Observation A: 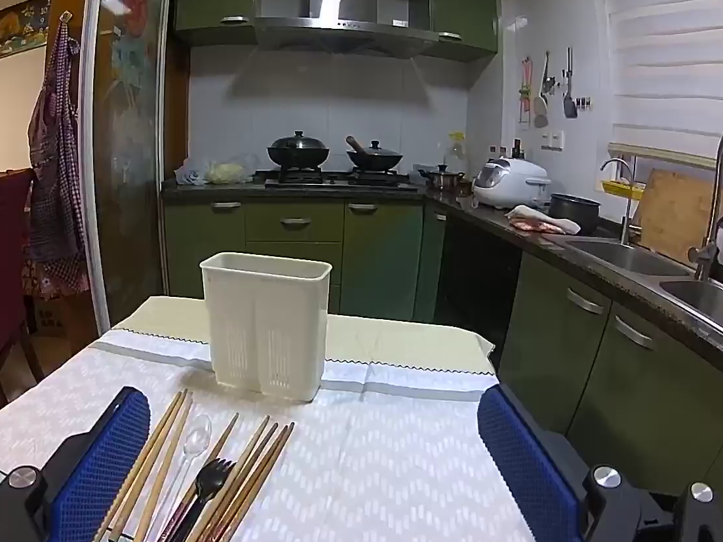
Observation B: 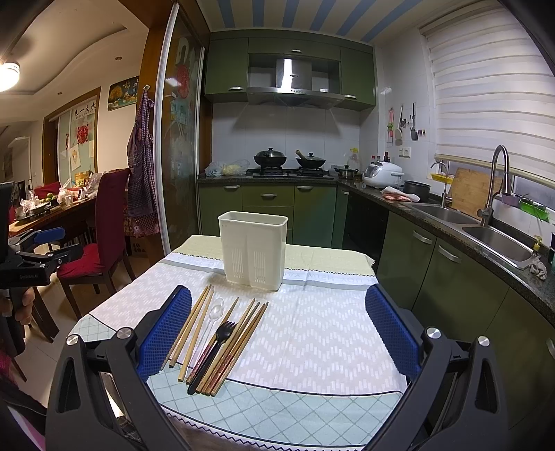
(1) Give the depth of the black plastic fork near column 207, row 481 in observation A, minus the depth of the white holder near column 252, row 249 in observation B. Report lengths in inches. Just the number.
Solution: -4.2
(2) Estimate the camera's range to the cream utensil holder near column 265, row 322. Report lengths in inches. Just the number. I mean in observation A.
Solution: 17.4
